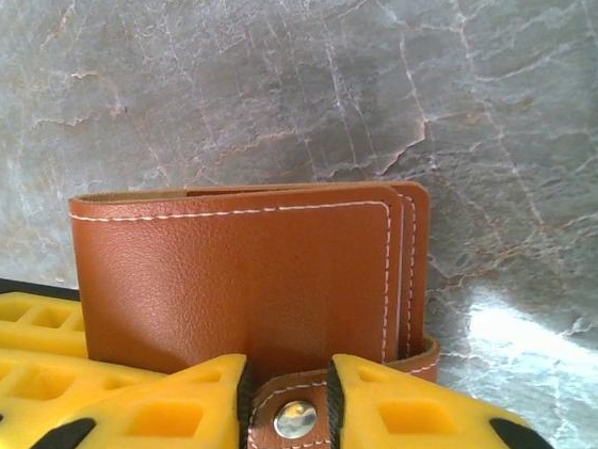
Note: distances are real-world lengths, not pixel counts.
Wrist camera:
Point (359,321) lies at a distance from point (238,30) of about 0.099 m.
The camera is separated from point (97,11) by 0.175 m.
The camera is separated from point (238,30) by 0.132 m.
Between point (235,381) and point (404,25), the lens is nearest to point (235,381).
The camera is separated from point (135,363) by 0.095 m.
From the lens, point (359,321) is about 0.093 m away.
